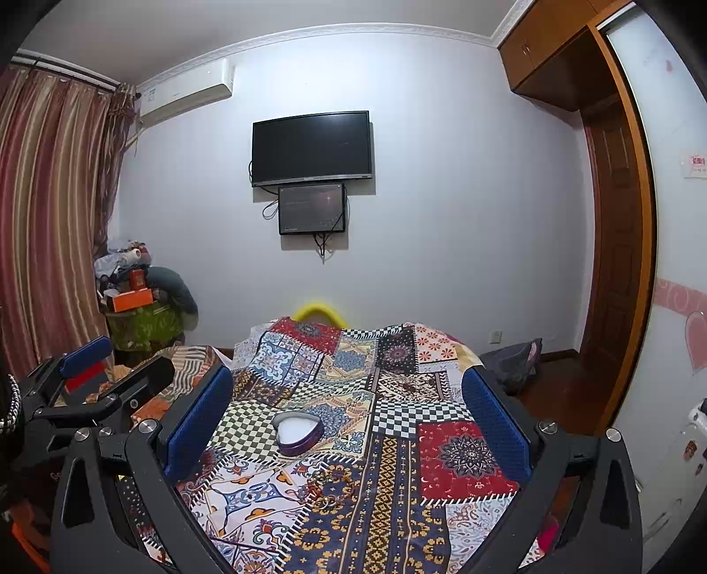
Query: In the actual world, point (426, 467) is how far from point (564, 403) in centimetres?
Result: 156 cm
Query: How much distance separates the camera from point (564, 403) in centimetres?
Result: 119 cm
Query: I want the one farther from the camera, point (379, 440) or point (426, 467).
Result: Point (379, 440)
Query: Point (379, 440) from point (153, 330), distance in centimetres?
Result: 163 cm
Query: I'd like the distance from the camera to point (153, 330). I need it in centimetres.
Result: 142 cm
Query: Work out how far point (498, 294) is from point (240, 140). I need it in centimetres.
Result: 198 cm
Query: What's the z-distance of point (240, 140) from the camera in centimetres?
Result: 150 cm
